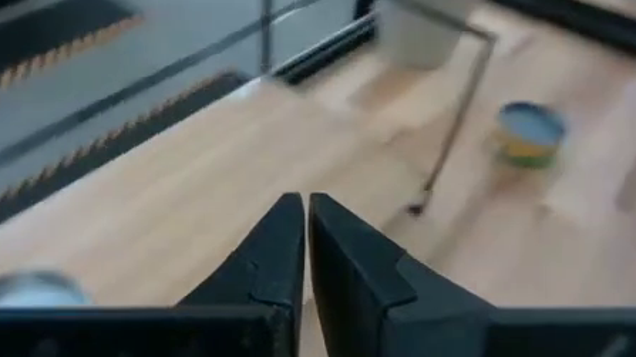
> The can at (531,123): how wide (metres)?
0.06 m, roughly.
